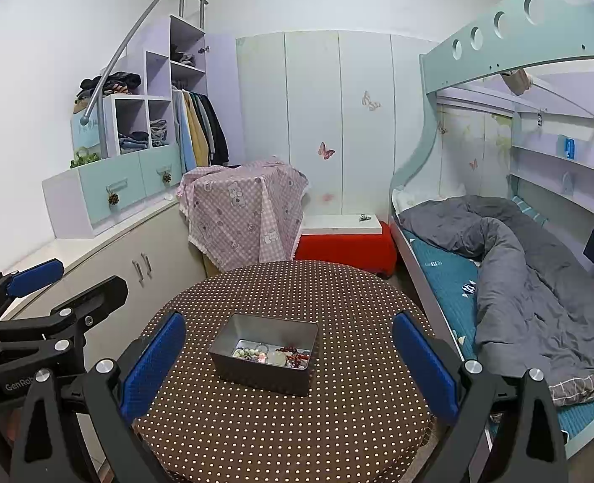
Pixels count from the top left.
Q1. How much distance separates the camera from the spot at <269, 270> (feet)?
A1. roughly 2.1 feet

Q2. Can you tell me whether the spot at <274, 260> or the spot at <361, 132> is closer to the camera?
A2. the spot at <274, 260>

Q3. Estimate the real-world distance between the spot at <269, 270> and the spot at <245, 457>. Report lengths in feet.
A3. roughly 1.5 feet

Q4. What's the distance from my viewpoint to the spot at <422, 261> (feet)?
A4. roughly 3.9 feet

Q5. Along the viewing direction, how far away is the spot at <245, 457> (feet)?
A5. roughly 0.7 feet

Q6. Is the spot at <316, 77> less than 2.2 feet from the camera?
A6. no

Q7. Kindly provide the distance between the spot at <361, 132> and the spot at <173, 162>. Report lengths in feet.
A7. roughly 4.2 feet

Q8. How far does the camera sit from the spot at <173, 162> (feet)?
A8. roughly 4.2 feet

